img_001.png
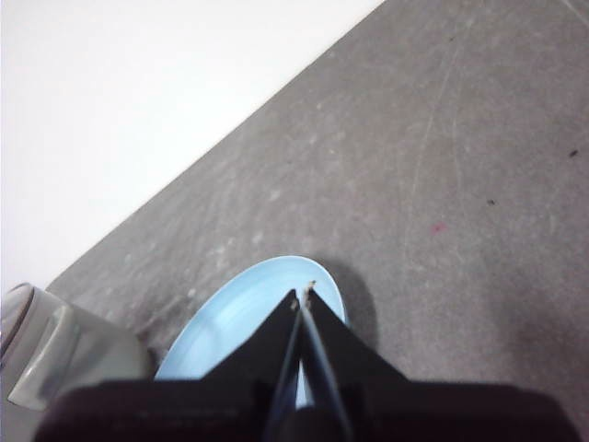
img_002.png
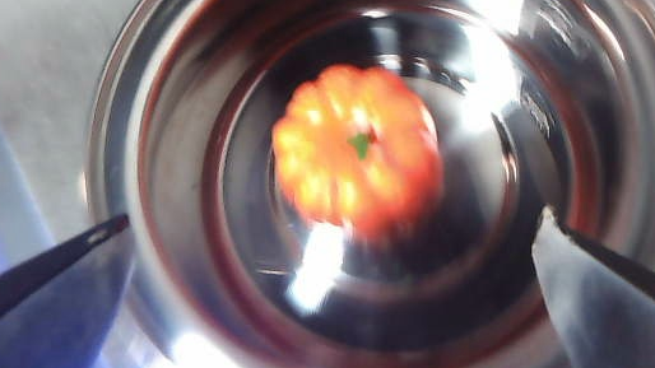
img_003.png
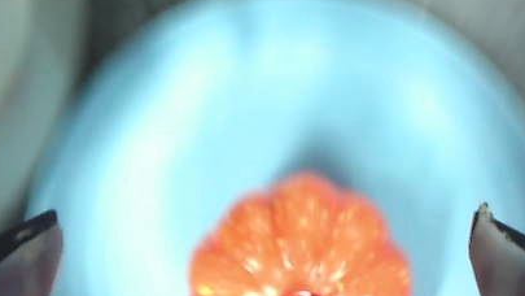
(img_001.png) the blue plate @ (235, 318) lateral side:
Left
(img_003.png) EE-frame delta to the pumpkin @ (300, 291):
0 inches right, 2 inches down and 2 inches forward
